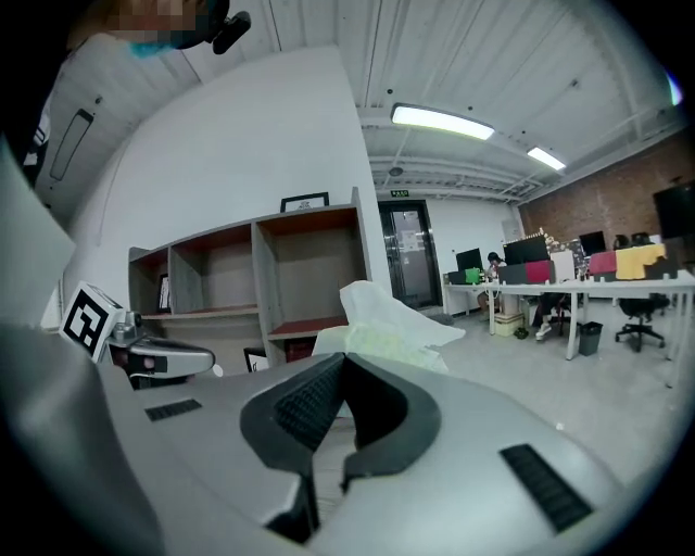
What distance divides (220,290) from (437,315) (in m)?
3.34

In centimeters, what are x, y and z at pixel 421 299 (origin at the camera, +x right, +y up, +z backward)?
(148.5, -48.4, -318.2)

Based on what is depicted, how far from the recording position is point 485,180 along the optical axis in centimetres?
255.7

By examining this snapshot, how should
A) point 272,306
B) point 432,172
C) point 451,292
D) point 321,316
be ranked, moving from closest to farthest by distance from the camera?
point 272,306 < point 321,316 < point 432,172 < point 451,292

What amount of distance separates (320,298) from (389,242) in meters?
2.96

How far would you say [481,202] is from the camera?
3135mm

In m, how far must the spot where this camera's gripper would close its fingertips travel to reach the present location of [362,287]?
0.06

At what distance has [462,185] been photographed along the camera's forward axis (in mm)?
2808

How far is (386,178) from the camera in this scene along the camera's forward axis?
2534mm

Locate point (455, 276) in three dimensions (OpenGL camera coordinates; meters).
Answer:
(1.898, -0.013, -2.635)

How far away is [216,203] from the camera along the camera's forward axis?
0.47m

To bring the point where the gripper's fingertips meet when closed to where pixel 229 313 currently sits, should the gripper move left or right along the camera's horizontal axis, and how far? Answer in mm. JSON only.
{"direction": "left", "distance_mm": 278}

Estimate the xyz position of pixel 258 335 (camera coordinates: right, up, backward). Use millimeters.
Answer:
(-281, -185, -455)

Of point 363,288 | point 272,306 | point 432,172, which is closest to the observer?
point 363,288

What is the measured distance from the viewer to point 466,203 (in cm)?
313.3

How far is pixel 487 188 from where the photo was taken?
2.87 meters

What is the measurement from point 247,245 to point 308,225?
0.23 m

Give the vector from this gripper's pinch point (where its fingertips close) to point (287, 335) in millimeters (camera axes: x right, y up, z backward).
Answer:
(-130, -78, -231)

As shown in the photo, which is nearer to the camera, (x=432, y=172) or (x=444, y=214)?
(x=432, y=172)

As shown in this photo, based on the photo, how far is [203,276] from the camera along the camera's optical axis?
460 millimetres

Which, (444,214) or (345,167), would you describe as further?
(444,214)

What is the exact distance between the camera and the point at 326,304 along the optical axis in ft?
1.54

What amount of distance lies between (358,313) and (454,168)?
3.26 m

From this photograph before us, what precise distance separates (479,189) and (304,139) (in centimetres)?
414.7

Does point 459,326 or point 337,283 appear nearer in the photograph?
point 337,283

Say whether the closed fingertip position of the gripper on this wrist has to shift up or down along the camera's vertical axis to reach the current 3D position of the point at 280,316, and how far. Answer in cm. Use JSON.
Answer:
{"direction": "down", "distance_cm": 6.2}

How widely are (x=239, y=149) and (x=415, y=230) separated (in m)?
3.31
